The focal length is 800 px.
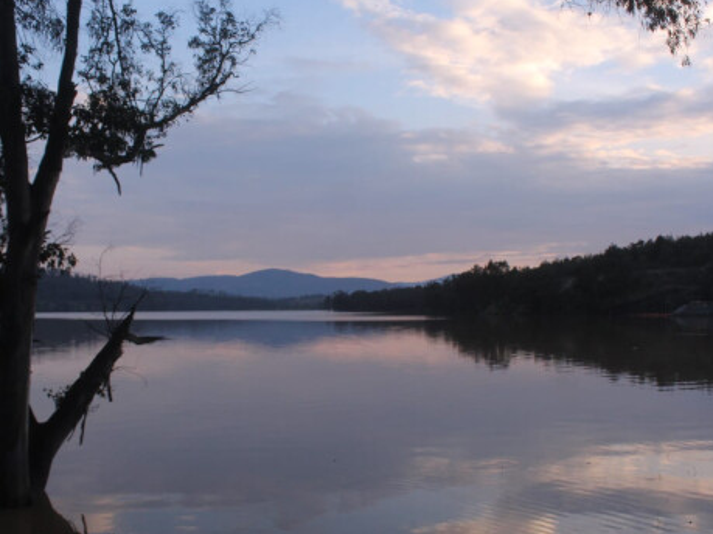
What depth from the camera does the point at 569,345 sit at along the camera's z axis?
33716mm

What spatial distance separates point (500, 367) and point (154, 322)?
4888 cm

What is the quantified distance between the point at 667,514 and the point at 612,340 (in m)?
30.8

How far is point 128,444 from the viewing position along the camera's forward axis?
11.7m

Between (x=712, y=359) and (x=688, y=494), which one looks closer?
(x=688, y=494)

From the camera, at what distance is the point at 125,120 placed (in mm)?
8548

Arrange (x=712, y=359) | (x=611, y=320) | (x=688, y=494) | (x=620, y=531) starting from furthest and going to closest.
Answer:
(x=611, y=320) → (x=712, y=359) → (x=688, y=494) → (x=620, y=531)

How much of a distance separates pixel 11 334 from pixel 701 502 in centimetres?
693

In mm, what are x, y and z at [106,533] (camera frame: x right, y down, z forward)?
(-2309, 2461, 7311)

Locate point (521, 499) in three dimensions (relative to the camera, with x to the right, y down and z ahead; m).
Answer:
(1.69, 2.39, 8.15)

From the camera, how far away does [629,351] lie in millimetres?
29001

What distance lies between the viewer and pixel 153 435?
12.5m

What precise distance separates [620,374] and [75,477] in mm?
14865

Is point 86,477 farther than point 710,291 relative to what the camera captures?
No

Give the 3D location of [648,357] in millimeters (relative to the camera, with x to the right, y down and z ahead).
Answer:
(9485, 2958, 25879)

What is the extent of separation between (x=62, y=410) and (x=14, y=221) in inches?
83.9

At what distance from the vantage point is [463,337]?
41.2 metres

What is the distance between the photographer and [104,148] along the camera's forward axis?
8507 mm

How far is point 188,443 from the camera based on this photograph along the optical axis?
11.7 meters

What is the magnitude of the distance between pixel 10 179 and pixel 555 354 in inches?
915

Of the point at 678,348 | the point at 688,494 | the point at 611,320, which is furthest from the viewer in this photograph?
the point at 611,320

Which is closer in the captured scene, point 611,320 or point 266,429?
point 266,429

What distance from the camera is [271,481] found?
30.4 ft
